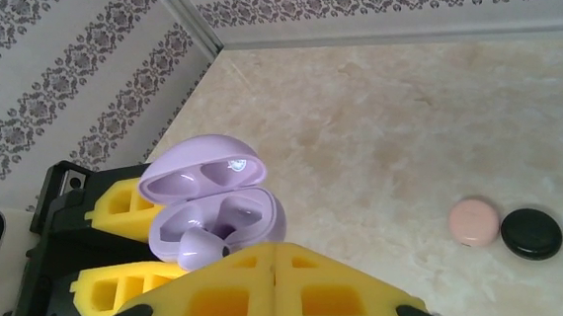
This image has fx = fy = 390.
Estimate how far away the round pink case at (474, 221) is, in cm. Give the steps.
True size ≈ 5.0 cm
Opposite edges: (474, 197), (474, 246)
Size in pixels = 246 − 197 = 49 px
Distance from the camera = focal length × true size ÷ size in pixels = 390 × 5.0 ÷ 49 = 39.8 cm
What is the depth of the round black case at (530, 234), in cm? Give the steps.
True size ≈ 4.8 cm
Opposite edges: (514, 252), (549, 216)
Size in pixels = √((549 − 514)² + (252 − 216)²) = 50 px
Distance from the camera = focal length × true size ÷ size in pixels = 390 × 4.8 ÷ 50 = 37.4 cm
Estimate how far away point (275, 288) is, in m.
0.069
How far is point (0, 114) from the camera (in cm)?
64.9
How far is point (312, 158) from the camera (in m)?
0.577
